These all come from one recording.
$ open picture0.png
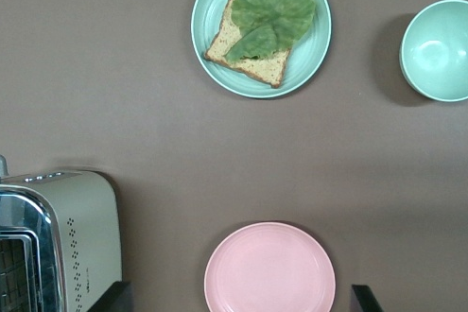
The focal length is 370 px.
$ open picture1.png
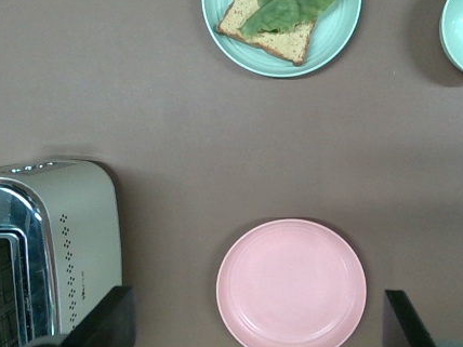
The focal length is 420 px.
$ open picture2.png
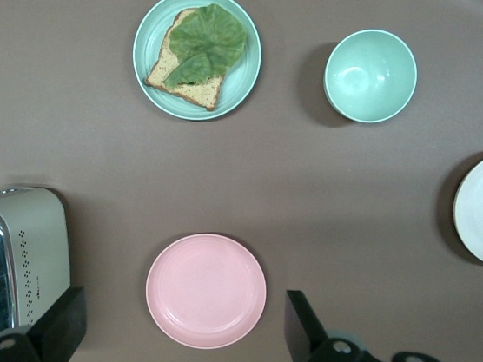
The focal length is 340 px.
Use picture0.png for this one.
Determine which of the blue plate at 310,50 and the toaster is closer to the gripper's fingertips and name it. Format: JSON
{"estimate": "toaster"}
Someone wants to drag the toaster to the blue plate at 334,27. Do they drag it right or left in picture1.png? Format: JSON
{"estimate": "right"}
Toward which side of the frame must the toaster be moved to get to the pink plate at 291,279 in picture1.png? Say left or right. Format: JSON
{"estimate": "right"}
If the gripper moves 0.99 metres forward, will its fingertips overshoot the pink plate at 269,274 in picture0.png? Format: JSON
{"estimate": true}
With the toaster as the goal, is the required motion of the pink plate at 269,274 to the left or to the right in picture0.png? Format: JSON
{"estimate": "left"}
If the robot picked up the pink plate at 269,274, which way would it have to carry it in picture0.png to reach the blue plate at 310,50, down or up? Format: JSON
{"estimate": "up"}
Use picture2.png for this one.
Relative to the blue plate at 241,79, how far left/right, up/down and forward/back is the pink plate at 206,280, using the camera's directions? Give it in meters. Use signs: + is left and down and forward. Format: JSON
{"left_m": 0.055, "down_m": 0.330, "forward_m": 0.038}
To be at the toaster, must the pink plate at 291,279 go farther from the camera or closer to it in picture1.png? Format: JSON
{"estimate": "closer"}
